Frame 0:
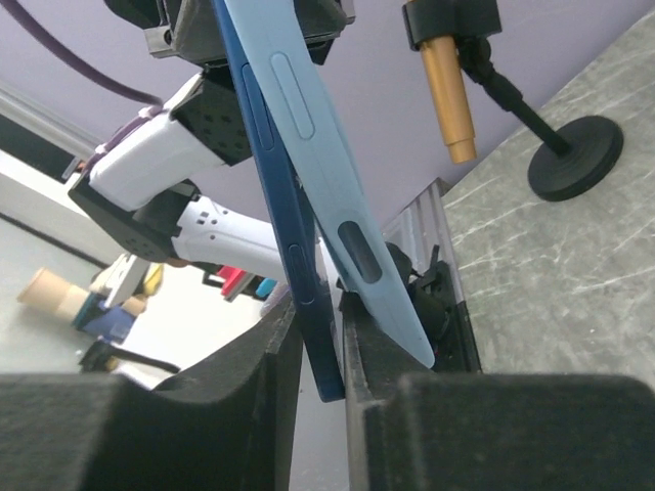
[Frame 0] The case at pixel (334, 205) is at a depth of 11.0 centimetres.
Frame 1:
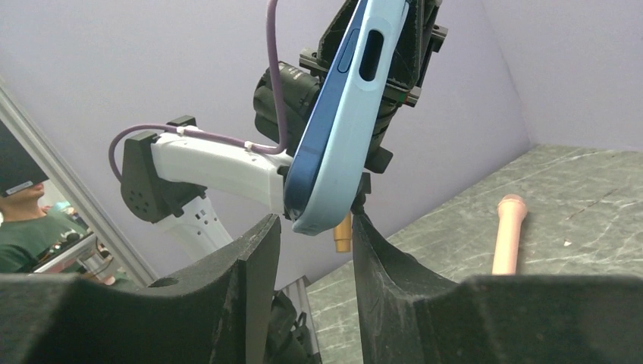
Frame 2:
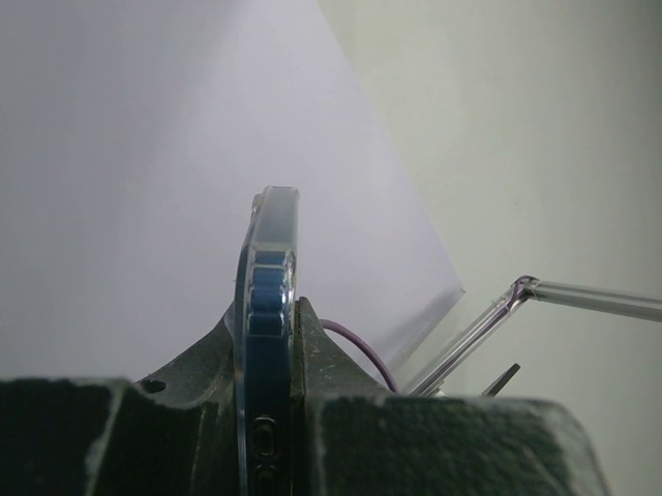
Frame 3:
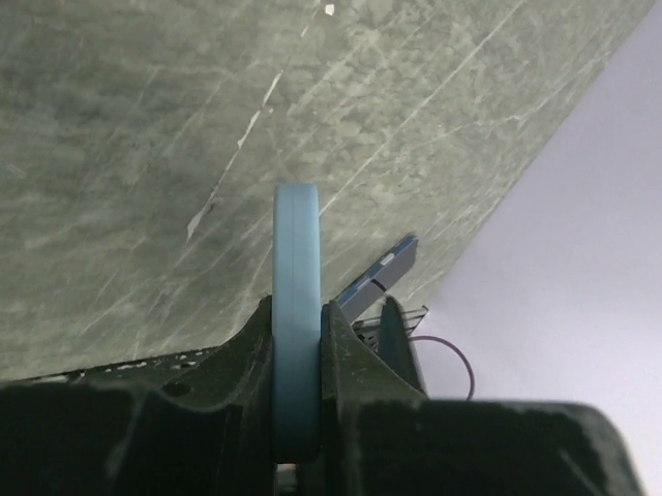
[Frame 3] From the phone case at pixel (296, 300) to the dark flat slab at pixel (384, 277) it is 43.3 centimetres.
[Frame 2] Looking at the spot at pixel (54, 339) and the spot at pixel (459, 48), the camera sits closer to the spot at pixel (54, 339).
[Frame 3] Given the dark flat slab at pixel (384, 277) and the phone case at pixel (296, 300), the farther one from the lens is the dark flat slab.
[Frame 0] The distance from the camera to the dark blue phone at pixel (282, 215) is 11.4 centimetres.
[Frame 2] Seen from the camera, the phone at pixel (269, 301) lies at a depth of 8.6 centimetres.
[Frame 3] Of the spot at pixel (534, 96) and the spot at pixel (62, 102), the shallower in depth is the spot at pixel (62, 102).
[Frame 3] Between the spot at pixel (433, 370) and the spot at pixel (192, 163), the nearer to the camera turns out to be the spot at pixel (192, 163).
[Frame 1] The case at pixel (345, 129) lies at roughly 10.3 centimetres from the camera.
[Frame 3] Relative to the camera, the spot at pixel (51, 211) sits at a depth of 19.5 centimetres.
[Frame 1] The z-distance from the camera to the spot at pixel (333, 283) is 75.0 centimetres.
